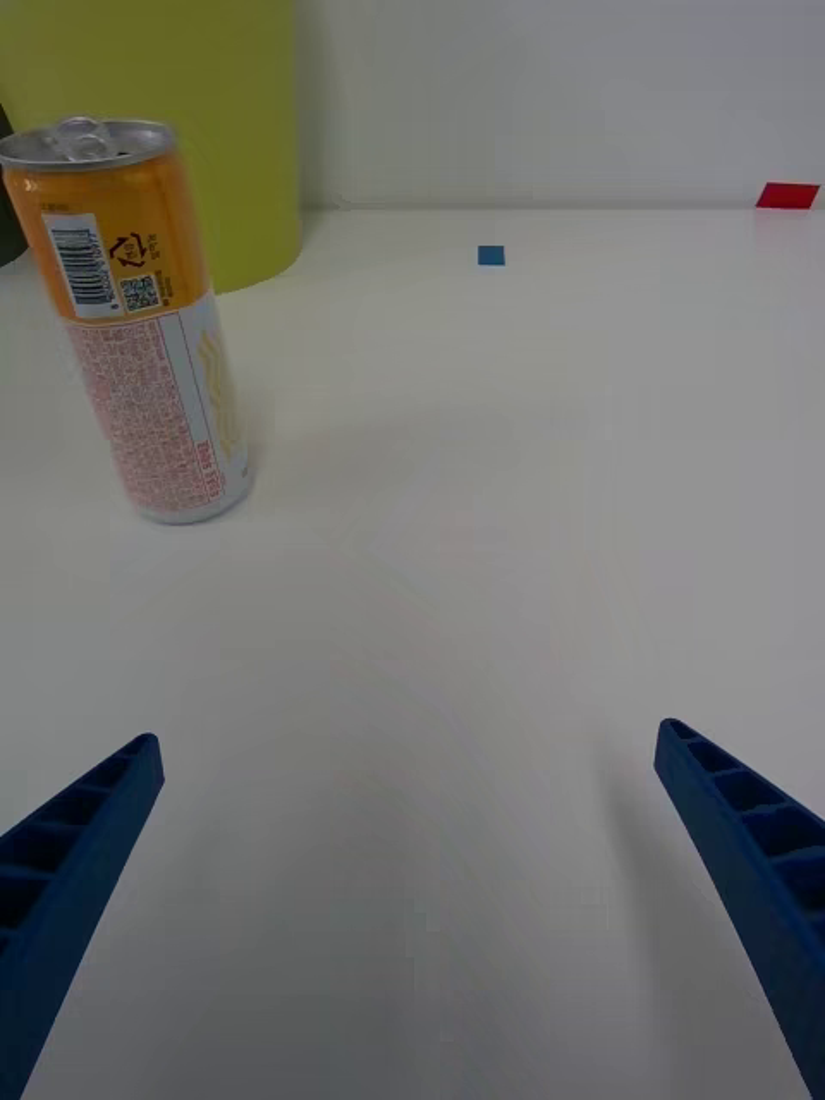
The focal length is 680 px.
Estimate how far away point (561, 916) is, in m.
0.17
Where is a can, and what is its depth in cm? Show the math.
Location: (152, 329)
Opposite edges: (77, 117), (198, 522)
Apparent size = sqrt((198 - 77)**2 + (522 - 117)**2) = 423 px
True size ~ 14.1 cm
Distance = focal length * true size / apparent size = 680 * 14.1 / 423 = 22.7 cm
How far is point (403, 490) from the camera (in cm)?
28.9
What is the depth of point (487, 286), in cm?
44.7
